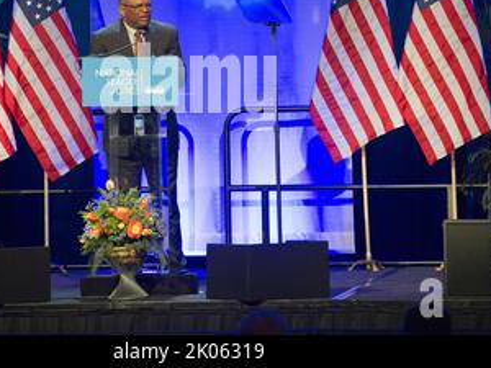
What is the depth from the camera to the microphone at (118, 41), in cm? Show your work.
Edge pixels: (90, 39), (154, 39)
Physical size parallel to the image plane: about 37.4 cm
Apparent size = 154 - 90 = 64 px
Focal length: about 2840 px
Distance from the camera = focal length * physical size / apparent size = 2840 * 37.4 / 64 = 1659.6 cm
